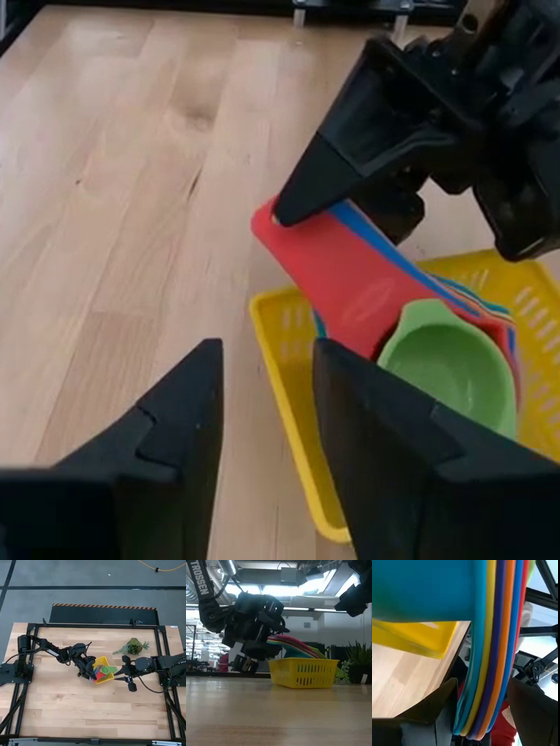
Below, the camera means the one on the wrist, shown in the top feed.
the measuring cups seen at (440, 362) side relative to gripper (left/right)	Right.
